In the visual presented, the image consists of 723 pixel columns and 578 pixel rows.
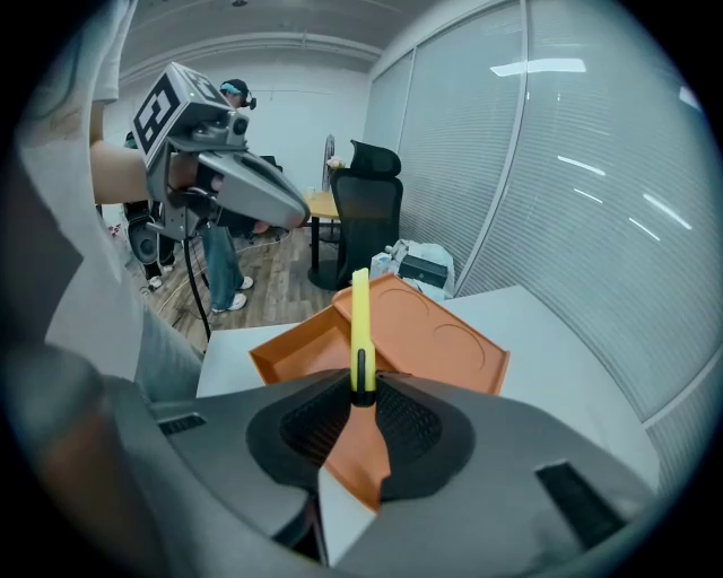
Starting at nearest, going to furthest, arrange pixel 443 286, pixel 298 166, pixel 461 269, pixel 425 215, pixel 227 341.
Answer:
pixel 227 341 < pixel 443 286 < pixel 461 269 < pixel 425 215 < pixel 298 166

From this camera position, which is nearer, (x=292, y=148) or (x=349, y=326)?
(x=349, y=326)

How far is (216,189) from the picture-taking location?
0.101 metres

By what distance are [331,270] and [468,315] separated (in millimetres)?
1661

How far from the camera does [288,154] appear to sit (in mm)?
2053

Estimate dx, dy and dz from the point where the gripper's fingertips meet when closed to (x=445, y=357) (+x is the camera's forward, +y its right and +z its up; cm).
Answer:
(9.5, 11.9, -4.3)

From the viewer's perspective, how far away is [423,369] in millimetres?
185

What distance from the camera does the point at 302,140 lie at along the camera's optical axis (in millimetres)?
1983

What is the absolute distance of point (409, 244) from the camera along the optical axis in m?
1.047

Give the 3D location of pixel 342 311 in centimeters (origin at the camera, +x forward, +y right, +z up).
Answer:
(23.7, -2.6, -3.7)

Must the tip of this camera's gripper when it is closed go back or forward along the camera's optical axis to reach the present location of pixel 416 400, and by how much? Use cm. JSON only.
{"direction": "back", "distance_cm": 3.3}

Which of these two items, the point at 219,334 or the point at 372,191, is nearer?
the point at 219,334

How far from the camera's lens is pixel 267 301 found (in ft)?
4.629

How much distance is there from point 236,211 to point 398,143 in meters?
1.835

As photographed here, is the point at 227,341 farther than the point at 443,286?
No

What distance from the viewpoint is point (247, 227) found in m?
0.152

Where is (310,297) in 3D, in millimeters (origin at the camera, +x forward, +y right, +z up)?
(1539, -472, -119)

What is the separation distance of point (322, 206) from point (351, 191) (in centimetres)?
44.5

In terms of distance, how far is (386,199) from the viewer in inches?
36.14

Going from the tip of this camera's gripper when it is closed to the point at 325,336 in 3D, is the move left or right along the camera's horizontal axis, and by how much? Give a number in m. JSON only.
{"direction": "left", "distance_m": 0.050}

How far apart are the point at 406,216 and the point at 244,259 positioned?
6.368 feet

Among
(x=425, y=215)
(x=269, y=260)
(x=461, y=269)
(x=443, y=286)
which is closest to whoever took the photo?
(x=443, y=286)

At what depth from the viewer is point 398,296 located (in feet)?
0.944

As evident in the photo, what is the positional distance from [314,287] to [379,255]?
1.226 metres

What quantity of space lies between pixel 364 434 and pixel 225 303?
154.2 centimetres

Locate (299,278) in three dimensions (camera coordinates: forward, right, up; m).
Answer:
(1.747, -0.648, 0.068)

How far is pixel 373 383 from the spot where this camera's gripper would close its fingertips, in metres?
0.024
